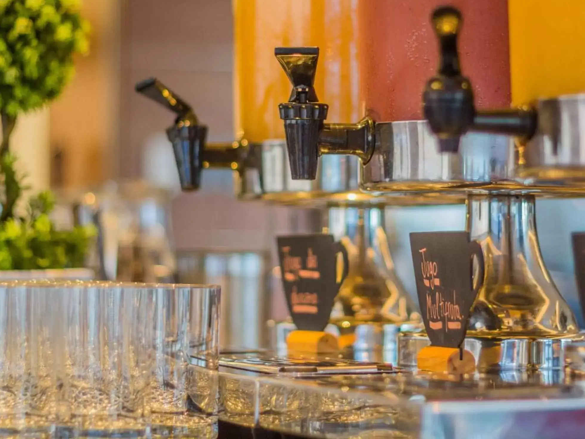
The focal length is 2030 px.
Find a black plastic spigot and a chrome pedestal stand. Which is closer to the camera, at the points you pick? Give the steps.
Black plastic spigot: at (460, 94), depth: about 138.0 cm
Chrome pedestal stand: at (500, 233), depth: about 165.0 cm
Comparison: 138.0 < 165.0
Answer: black plastic spigot
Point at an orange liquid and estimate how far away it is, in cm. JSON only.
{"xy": [295, 28], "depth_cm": 190.4}
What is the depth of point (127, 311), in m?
1.54
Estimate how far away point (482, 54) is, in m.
1.61
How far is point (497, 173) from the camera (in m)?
1.56
